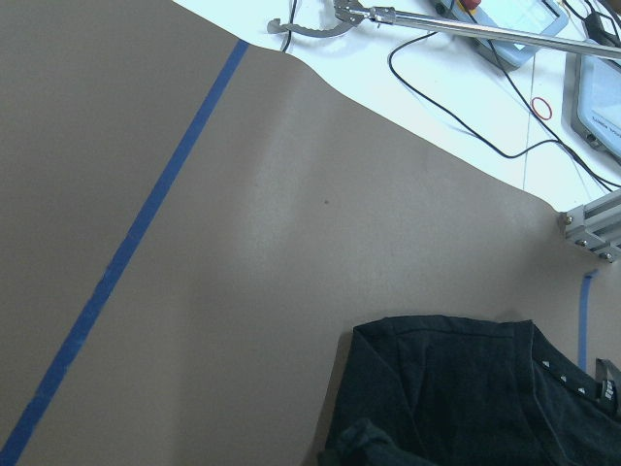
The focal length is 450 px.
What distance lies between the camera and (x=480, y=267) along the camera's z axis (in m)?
0.412

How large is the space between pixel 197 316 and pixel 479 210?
0.285 meters

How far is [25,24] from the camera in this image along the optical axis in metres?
0.338

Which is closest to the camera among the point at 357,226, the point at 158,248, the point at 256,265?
the point at 158,248

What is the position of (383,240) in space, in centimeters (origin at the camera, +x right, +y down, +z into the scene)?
(6.2, 0.4, 38.4)

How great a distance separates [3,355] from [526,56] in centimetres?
76.5

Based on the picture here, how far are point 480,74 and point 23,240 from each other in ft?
2.145

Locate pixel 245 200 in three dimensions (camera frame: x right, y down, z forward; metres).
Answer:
(-0.050, -0.027, 0.350)

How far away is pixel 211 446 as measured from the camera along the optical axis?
0.280 meters

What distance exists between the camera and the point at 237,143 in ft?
1.203

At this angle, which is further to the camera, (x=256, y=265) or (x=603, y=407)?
(x=603, y=407)

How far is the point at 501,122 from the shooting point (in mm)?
669

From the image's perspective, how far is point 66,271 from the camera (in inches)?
11.28

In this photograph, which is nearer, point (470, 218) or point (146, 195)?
point (146, 195)

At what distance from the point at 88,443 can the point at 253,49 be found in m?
0.334

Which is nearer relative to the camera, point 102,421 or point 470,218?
point 102,421

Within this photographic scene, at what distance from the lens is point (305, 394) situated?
1.028ft

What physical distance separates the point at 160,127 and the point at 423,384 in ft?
0.926

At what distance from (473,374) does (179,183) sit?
0.908ft

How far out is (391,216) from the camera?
15.60 inches

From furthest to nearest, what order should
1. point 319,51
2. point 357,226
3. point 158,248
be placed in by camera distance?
point 319,51
point 357,226
point 158,248

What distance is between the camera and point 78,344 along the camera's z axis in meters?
0.274

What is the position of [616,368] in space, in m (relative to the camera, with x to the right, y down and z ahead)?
(0.288, 0.125, 0.423)
